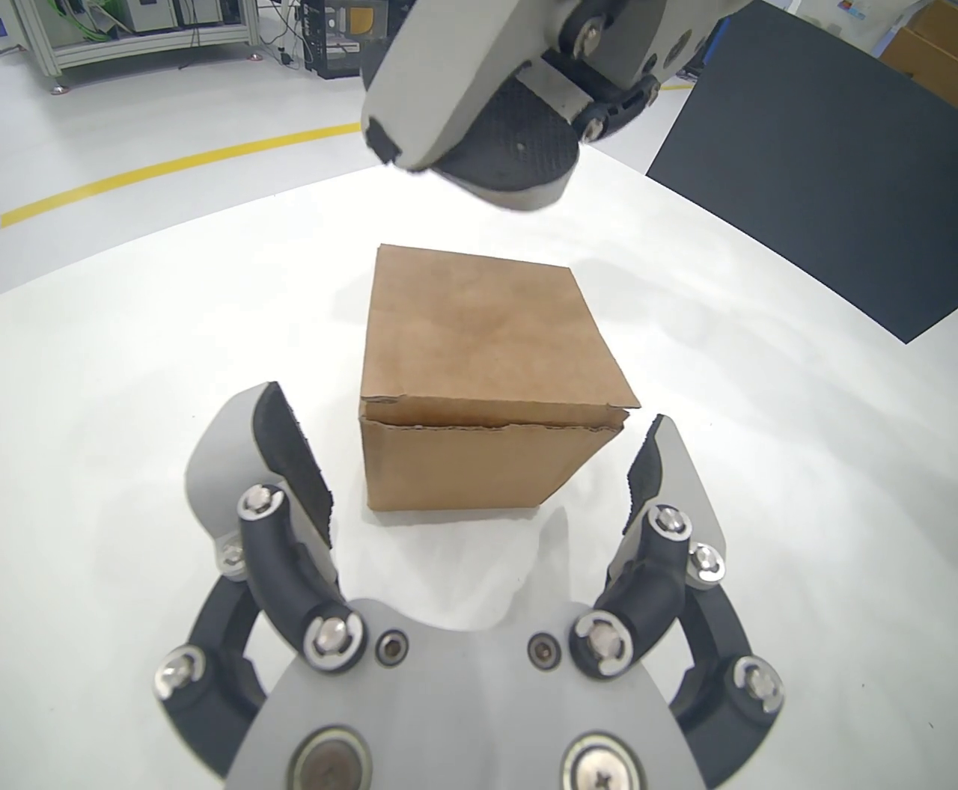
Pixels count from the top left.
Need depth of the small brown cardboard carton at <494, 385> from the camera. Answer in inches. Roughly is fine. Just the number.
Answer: 4
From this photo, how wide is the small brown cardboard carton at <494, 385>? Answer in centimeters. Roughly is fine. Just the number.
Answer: 9
